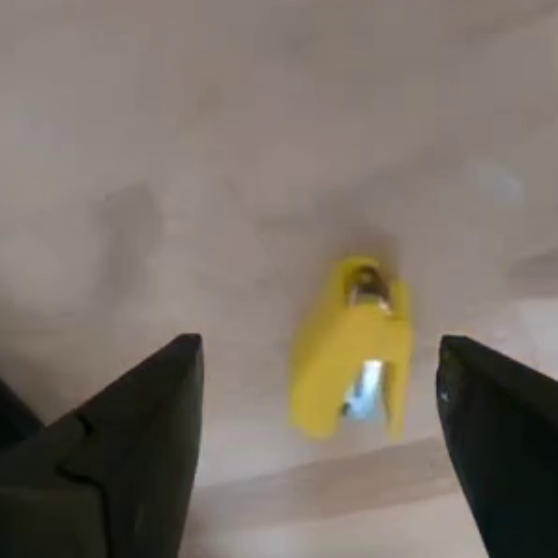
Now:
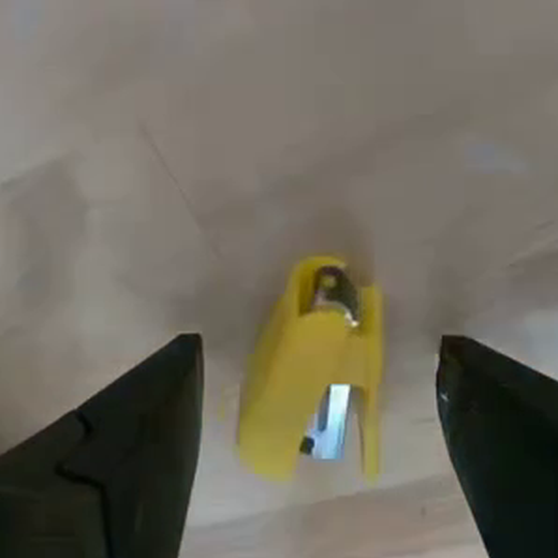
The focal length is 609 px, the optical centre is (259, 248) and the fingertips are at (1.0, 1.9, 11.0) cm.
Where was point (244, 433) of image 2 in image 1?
[294, 399]
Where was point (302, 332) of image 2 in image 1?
[342, 319]
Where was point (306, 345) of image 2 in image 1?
[344, 329]
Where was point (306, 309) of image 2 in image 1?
[346, 300]
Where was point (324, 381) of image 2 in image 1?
[360, 357]
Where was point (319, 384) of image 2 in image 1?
[356, 361]
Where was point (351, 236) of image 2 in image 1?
[381, 241]
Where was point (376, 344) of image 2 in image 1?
[406, 327]
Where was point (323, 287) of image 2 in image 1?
[359, 282]
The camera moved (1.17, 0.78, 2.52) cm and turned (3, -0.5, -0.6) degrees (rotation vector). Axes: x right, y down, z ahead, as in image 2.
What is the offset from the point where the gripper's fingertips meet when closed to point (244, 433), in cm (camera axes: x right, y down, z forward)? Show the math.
Same point in image 1: (294, 399)
Lens distortion: small
Corrected for the turn = (294, 399) rotated by (-3, 0.5, 0.6) degrees = (298, 434)
Parallax in x = 298 − 244 = 54 px
Pixels from centre = 298 − 259 = 39 px
Depth = (focal length × move right − pixels from centre × move ahead) / parallax = (609 × 1.17 − 39 × 2.52) / 54 = (712.53 − 98.28) / 54 = 614.25 / 54 = 11.4 cm
Right of the camera = (x − centre x) × depth / focal length = (244 − 259) × 11.4 / 609 = -0.3 cm
Down from the camera = (y − centre y) × depth / focal length = (433 − 248) × 11.4 / 609 = 3.5 cm
Offset = (right, down, depth) − fingertips = (-0.3, 3.5, 11.4) − (1.0, 1.9, 11.0) = (-1.3, 1.6, 0.4) cm
Between the fingers? maybe
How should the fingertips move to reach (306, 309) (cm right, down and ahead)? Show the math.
Same point in image 1: (346, 300)
Lens distortion: small
Corrected for the turn = (346, 300) rotated by (-3, 0.5, 0.6) degrees = (351, 333)
Parallax in x = 351 − 306 = 45 px
Pixels from centre = 351 − 259 = 92 px
Depth = (focal length × move right − pixels from centre × move ahead) / parallax = (609 × 1.17 − 92 × 2.52) / 45 = (712.53 − 231.84) / 45 = 480.69 / 45 = 10.7 cm
Right of the camera = (x − centre x) × depth / focal length = (306 − 259) × 10.7 / 609 = 0.8 cm
Down from the camera = (y − centre y) × depth / focal length = (309 − 248) × 10.7 / 609 = 1.1 cm
Offset = (right, down, depth) − fingertips = (0.8, 1.1, 10.7) − (1.0, 1.9, 11.0) = (-0.2, -0.8, -0.3) cm
Between the fingers? yes
